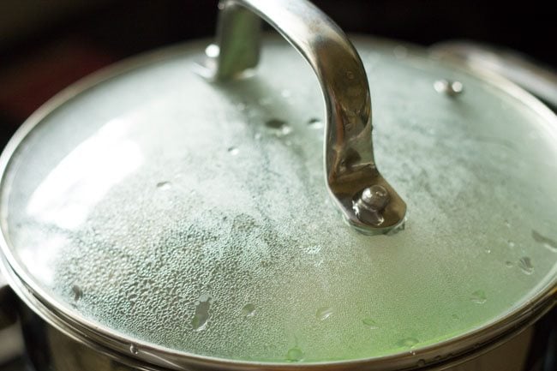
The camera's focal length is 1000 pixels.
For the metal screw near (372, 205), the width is 0.010 m.
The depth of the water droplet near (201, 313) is 0.332 m.
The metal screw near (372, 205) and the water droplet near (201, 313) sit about 0.073 m from each other.
